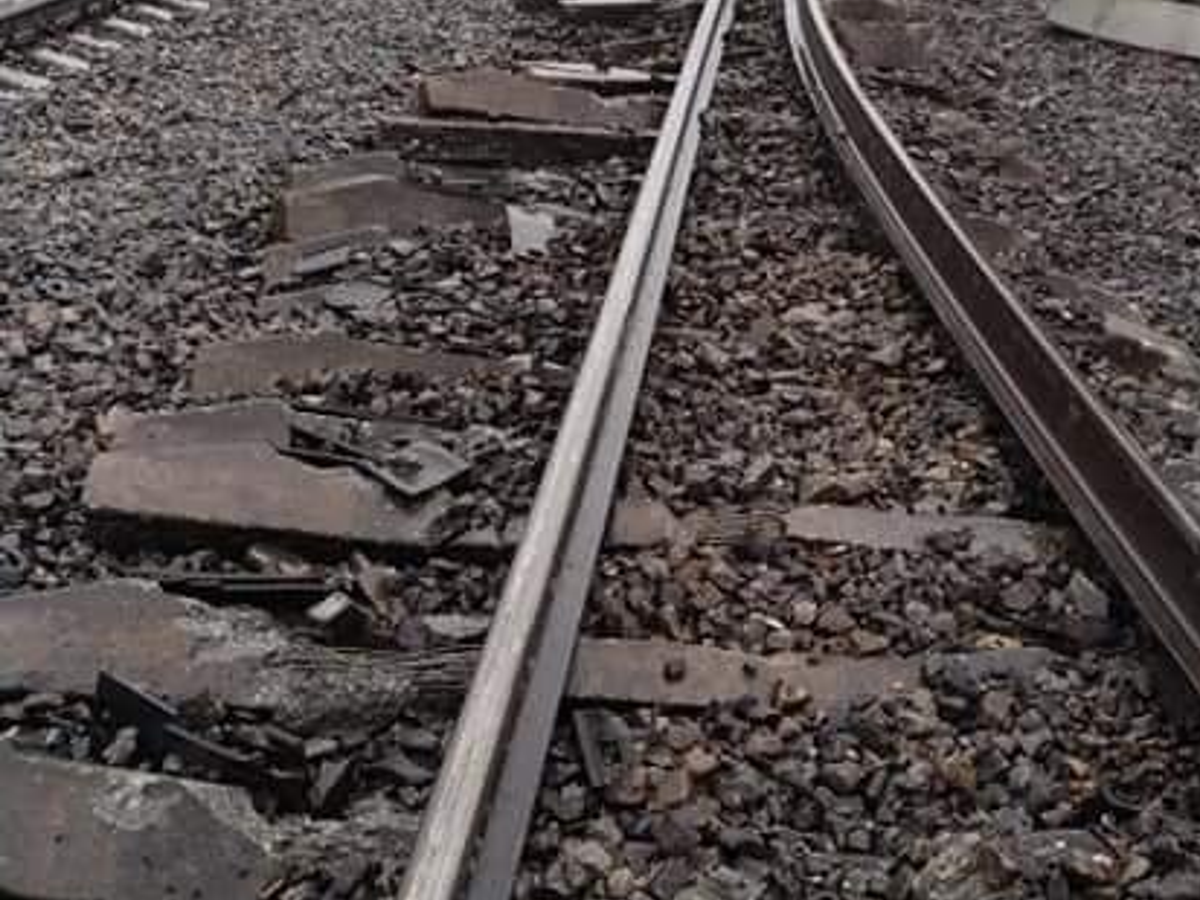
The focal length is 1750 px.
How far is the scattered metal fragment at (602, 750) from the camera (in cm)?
304.9
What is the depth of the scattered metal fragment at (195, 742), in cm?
297.7
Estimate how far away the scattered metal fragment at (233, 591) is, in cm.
351.2
